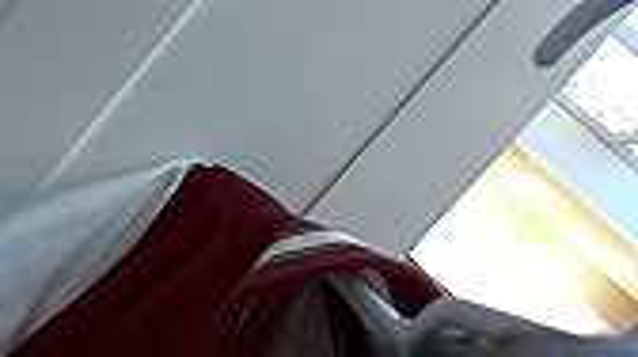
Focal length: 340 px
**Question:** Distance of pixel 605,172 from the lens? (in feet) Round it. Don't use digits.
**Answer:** eleven feet

